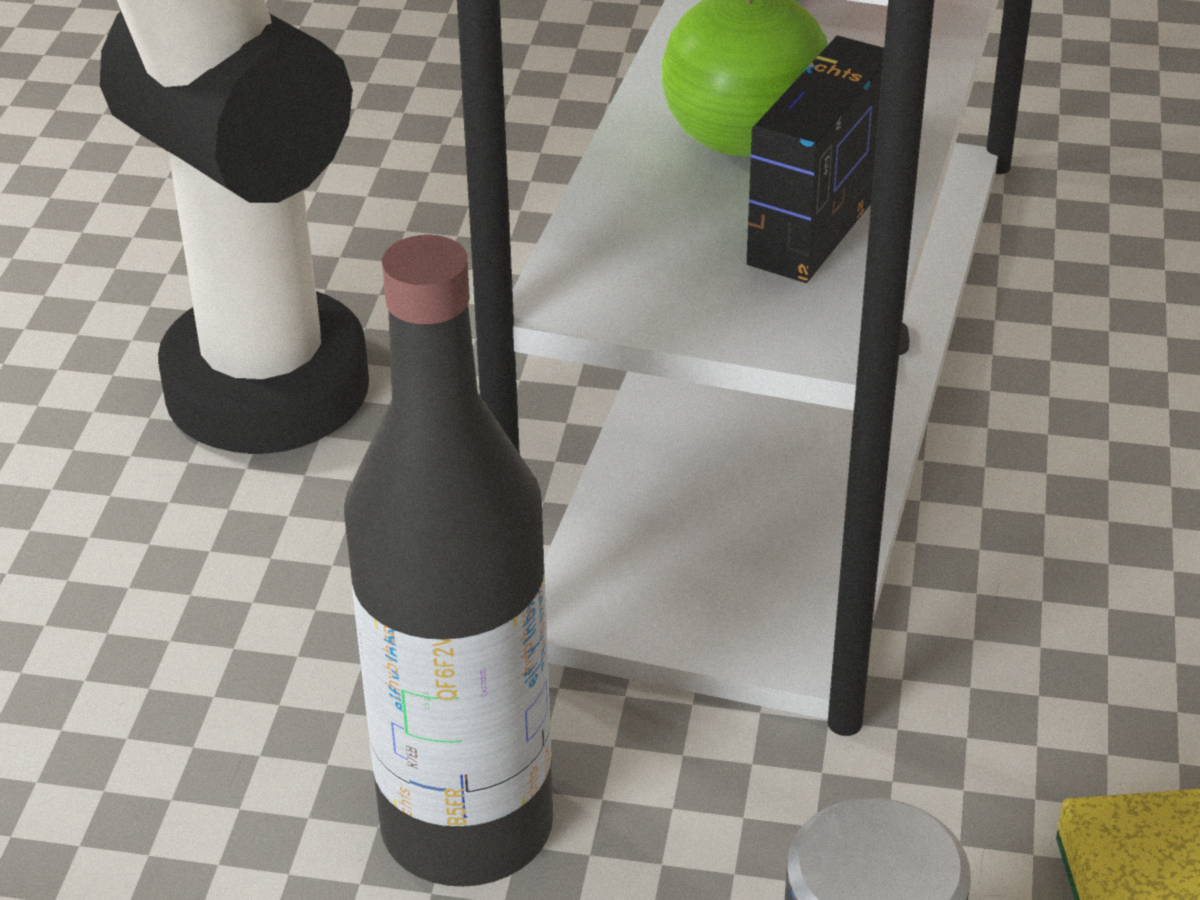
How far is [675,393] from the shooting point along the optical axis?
118.0 cm

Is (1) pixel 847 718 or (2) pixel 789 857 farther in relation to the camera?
(1) pixel 847 718

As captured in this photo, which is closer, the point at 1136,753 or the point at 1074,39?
the point at 1136,753

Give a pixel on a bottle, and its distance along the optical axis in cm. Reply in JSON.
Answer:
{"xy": [449, 596], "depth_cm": 83.9}

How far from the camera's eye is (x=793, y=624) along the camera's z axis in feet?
3.444

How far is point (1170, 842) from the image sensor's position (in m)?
0.934

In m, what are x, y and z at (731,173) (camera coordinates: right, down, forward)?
(0.059, -0.124, 1.008)

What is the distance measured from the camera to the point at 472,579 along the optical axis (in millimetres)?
836

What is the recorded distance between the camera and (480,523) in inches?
32.63

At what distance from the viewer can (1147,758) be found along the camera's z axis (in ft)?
3.289

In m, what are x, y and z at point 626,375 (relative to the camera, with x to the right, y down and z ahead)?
(0.014, -0.040, 1.191)

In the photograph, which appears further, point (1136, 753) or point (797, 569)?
point (797, 569)

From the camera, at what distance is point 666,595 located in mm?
1065

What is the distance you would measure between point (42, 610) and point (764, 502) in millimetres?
356

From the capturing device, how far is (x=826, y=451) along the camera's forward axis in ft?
3.750

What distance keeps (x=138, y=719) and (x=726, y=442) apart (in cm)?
32.8

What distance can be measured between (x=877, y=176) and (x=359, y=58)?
2.330 ft

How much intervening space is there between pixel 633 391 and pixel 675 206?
8.19 inches
